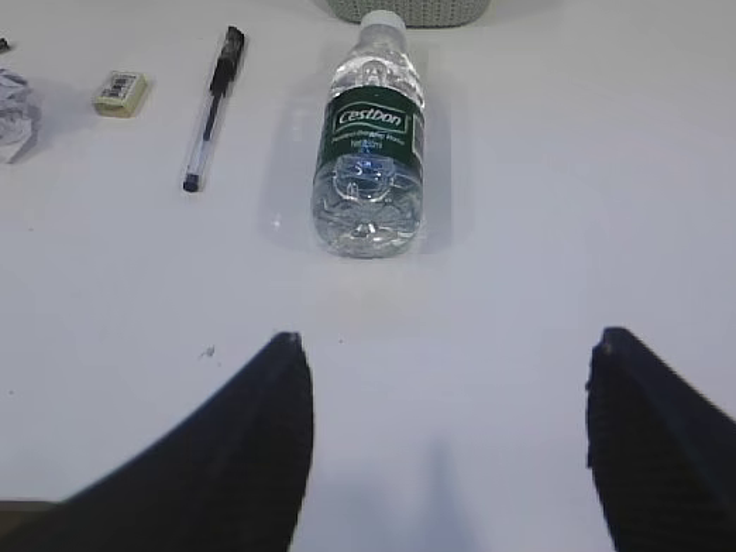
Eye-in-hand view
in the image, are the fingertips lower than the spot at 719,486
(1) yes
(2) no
2
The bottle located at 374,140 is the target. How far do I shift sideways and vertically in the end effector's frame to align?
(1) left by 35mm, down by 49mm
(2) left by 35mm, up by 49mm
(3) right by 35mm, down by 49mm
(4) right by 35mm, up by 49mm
1
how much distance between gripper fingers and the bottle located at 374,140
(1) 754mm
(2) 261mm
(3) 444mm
2
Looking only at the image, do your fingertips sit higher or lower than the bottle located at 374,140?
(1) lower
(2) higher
1
